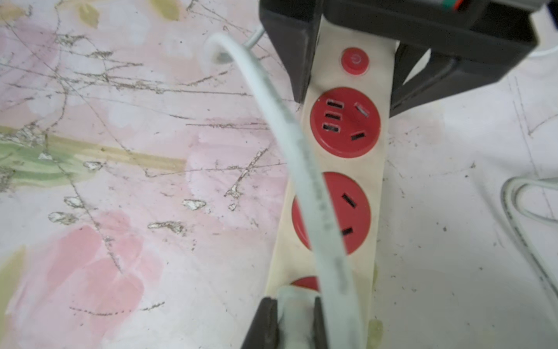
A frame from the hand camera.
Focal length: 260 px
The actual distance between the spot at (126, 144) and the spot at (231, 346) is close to 12.2 centimeters.
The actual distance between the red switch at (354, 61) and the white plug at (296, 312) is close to 11.9 centimeters.
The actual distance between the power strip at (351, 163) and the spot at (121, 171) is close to 13.2 centimeters.
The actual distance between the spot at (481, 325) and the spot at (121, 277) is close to 20.1 centimeters.
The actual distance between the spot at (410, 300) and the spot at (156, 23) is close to 22.9 centimeters.
